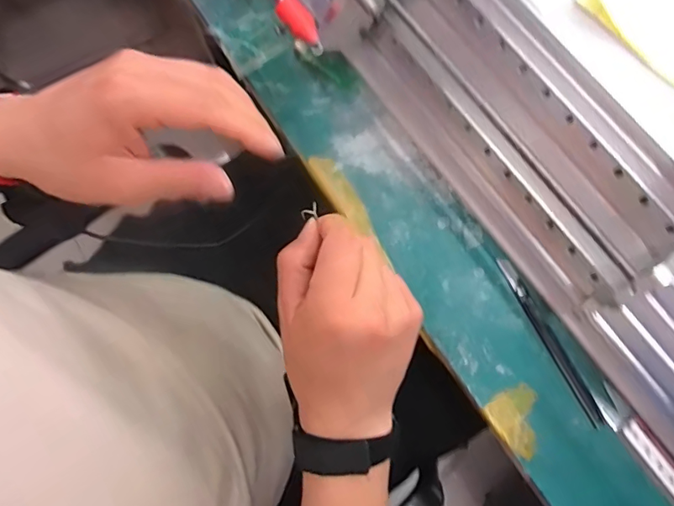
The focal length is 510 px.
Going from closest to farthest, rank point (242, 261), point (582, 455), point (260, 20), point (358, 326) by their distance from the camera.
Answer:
point (358, 326) → point (582, 455) → point (260, 20) → point (242, 261)

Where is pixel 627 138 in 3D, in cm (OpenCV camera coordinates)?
(20.5, -8.1, 35.9)

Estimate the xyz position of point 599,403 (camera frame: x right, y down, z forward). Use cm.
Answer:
(22.3, 12.7, 43.1)

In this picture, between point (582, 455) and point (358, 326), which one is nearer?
point (358, 326)

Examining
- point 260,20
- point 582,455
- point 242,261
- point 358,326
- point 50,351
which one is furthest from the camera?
point 242,261

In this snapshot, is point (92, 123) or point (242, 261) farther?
point (242, 261)

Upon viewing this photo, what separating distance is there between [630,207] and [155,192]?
0.310m

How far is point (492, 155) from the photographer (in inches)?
15.80

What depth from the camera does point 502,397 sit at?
42.7 cm

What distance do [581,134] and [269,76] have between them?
0.299 metres

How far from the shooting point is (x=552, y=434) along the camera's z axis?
1.383ft

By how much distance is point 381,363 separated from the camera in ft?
0.964

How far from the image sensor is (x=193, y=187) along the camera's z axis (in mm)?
297

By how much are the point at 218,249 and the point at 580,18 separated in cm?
43.1

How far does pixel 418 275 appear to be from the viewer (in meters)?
0.457

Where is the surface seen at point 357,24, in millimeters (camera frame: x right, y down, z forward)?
(18, -196, 437)

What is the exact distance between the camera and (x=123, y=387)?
32.4 cm

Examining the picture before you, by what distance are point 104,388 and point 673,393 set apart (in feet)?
1.325

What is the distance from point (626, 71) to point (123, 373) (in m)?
0.403

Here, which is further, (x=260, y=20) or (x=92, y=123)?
(x=260, y=20)

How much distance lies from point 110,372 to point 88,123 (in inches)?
6.07

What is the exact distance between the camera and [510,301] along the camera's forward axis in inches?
17.70

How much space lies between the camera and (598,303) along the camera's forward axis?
1.252 feet
